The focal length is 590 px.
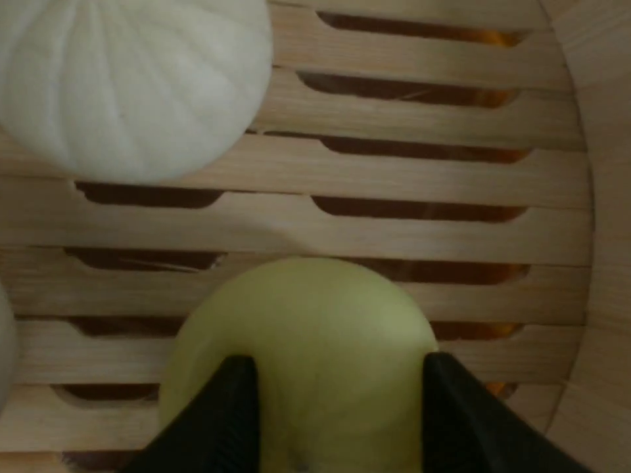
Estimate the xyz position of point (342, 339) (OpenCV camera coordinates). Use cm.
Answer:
(0.5, 1.9, 10.8)

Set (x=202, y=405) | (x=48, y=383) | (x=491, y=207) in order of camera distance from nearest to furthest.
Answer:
(x=202, y=405), (x=48, y=383), (x=491, y=207)

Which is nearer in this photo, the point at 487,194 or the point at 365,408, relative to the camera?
the point at 365,408

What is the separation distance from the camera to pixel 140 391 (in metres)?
0.136

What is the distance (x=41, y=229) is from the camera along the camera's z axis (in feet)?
0.436

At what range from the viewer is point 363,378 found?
106 mm

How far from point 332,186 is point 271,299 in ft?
0.141

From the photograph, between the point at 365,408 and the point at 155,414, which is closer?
the point at 365,408

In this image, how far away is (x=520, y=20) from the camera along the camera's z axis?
155 millimetres

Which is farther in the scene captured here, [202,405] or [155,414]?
[155,414]

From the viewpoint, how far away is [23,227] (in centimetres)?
13.2

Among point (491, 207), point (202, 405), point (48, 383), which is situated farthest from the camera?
point (491, 207)

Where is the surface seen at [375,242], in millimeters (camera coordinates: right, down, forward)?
(15, 2, 147)

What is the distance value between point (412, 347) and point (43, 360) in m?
0.081

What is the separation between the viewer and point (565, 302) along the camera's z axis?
155 mm

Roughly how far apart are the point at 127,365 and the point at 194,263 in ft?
0.090

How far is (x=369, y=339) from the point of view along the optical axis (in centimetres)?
10.9

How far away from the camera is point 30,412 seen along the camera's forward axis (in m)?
0.131

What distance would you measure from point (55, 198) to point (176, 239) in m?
0.028

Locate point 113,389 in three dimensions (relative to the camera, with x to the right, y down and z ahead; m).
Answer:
(-0.046, 0.035, 0.135)

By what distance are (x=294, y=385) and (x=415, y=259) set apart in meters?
0.056

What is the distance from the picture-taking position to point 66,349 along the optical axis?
0.133 metres

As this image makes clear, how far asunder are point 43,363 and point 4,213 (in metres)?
0.034
